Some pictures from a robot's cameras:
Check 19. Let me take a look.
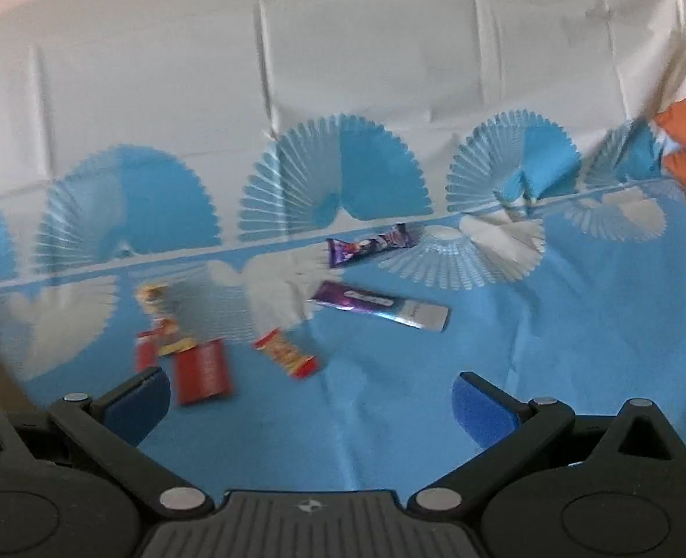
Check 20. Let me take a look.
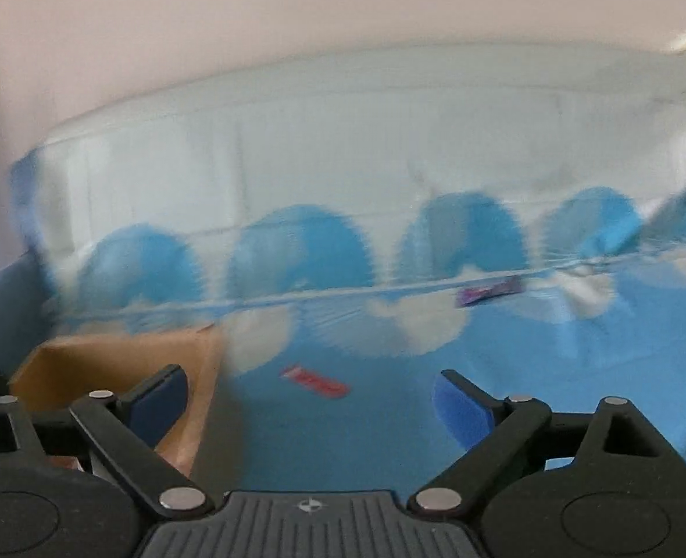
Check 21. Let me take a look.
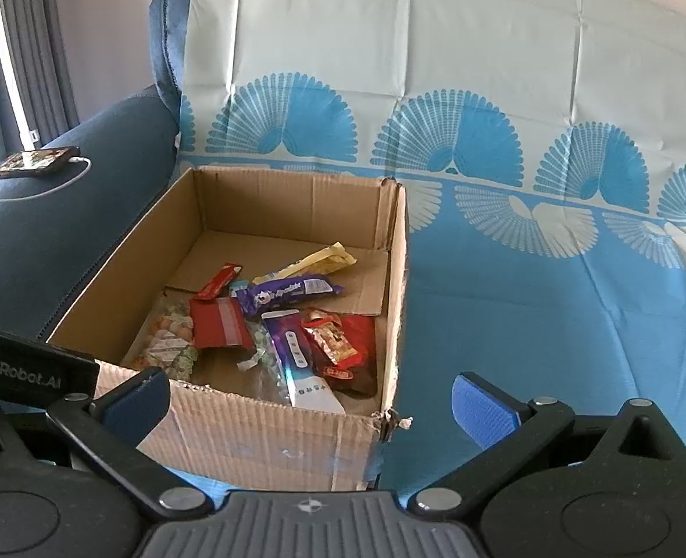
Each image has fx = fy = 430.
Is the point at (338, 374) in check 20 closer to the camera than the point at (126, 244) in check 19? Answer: no
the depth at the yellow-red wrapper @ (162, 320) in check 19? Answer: about 18.5 inches
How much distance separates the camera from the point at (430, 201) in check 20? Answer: about 29.8 inches
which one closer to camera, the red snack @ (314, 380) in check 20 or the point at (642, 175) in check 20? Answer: the red snack @ (314, 380) in check 20
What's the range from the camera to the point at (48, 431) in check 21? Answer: about 2.9 inches
